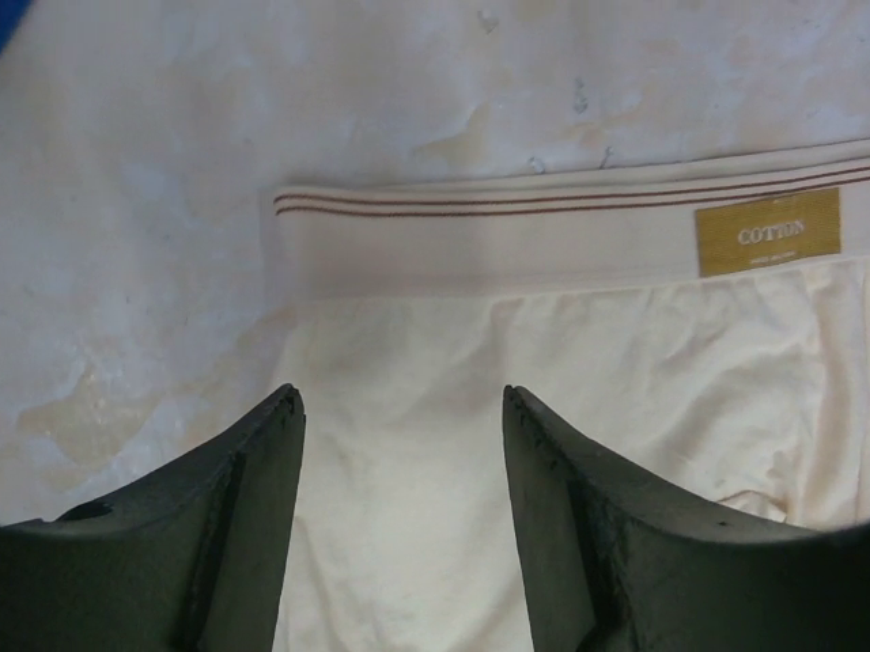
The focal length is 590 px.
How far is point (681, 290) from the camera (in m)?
0.21
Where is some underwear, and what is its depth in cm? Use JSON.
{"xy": [718, 302], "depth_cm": 21.0}
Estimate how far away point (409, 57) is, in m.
0.18
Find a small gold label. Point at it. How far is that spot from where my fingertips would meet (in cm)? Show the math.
Where the fingertips would meet: at (402, 402), depth ≈ 14.9 cm
Small gold label: at (771, 231), depth ≈ 20.5 cm
Forward = object depth - fingertip depth = 20.5 - 14.9 = 5.6 cm
Right of the fingertips ≈ 13.0 cm
Down from the fingertips ≈ -5.3 cm
Total distance = √(forward² + right² + down²) = √(5.6² + 13.0² + (-5.3)²) = 15.1 cm
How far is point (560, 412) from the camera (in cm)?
21.1
